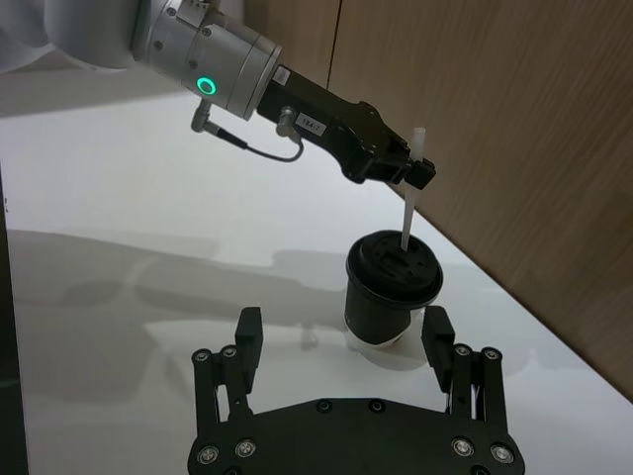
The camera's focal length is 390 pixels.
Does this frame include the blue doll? No
Is the cup more remote from the camera than the surface at (567, 273)? No
